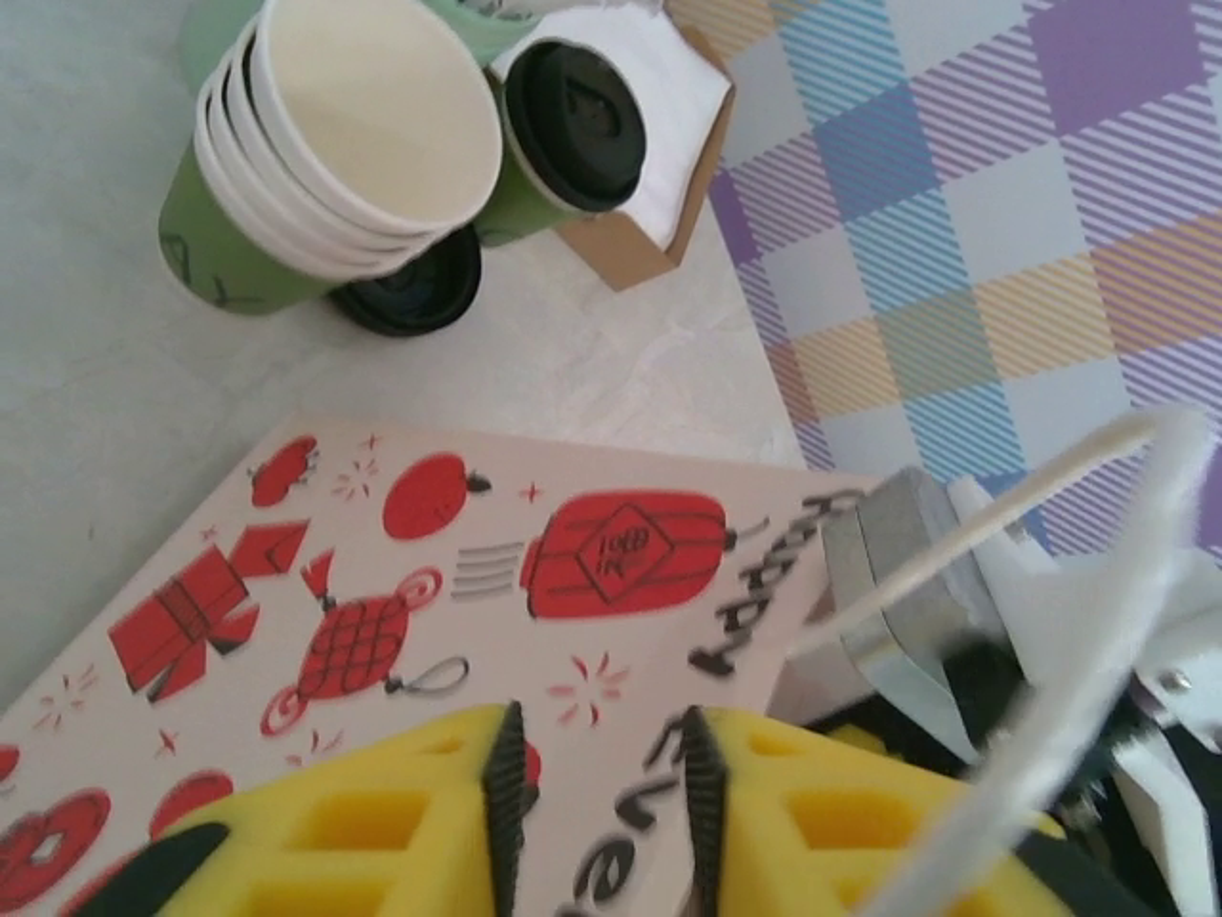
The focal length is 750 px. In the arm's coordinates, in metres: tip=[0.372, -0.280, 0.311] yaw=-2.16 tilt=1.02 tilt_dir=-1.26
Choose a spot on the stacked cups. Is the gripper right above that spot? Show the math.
Stacked cups: pixel (363, 115)
Spot straight below the gripper: (143, 705)
Offset right in the picture: about 0.034 m
Offset up in the picture: about 0.210 m
Picture right, in the arm's axes = (cos(yaw), sin(yaw)) = (cos(-2.16), sin(-2.16)) = (-0.556, -0.831)
Picture up, in the arm's axes = (-sin(yaw), cos(yaw)) = (0.831, -0.556)
Move = offset right * picture right + offset up * picture up = 0.034 * (-0.556, -0.831) + 0.210 * (0.831, -0.556) = (0.156, -0.145) m
New position = tip + move = (0.372, -0.280) + (0.156, -0.145) = (0.528, -0.425) m
Distance to move = sqrt(0.156^2 + (-0.145)^2) = 0.213 m
Lined up (within 0.02 m)? 0.213 >= 0.02, so no
